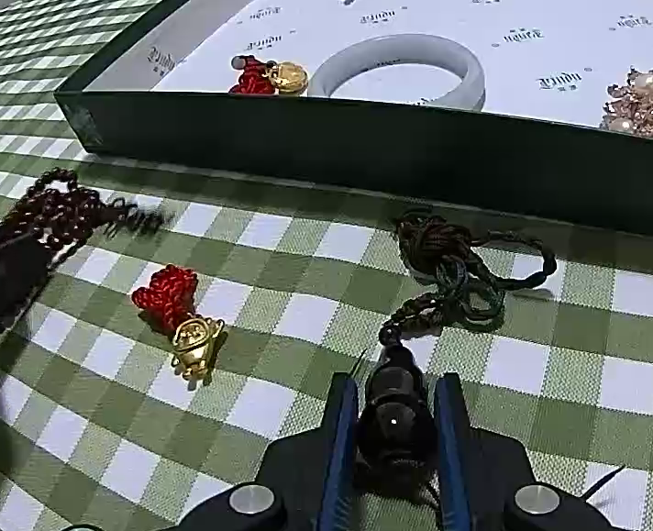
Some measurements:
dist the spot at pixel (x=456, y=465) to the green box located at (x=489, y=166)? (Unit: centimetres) 9.2 centimetres
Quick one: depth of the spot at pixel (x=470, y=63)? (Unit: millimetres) 206 millimetres
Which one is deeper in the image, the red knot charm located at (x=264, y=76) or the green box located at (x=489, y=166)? the red knot charm
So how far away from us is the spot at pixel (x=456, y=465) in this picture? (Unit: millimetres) 87 millimetres
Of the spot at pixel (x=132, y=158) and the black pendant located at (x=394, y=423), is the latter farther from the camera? no
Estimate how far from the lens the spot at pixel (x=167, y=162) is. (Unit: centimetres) 22.2 centimetres
